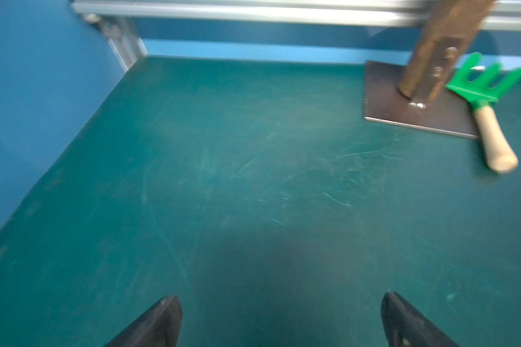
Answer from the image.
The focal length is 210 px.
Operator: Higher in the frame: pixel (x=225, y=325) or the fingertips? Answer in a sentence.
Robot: In the frame, the fingertips appear higher than pixel (x=225, y=325).
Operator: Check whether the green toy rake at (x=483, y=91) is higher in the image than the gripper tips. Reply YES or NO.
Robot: YES.
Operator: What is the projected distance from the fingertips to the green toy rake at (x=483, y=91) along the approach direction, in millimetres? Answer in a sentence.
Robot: The approach depth from the fingertips to the green toy rake at (x=483, y=91) is about 227 millimetres.
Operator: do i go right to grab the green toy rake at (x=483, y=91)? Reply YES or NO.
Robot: YES.
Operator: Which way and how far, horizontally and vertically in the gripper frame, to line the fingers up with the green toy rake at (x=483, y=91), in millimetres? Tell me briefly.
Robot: Shift 264 millimetres right and 58 millimetres up.
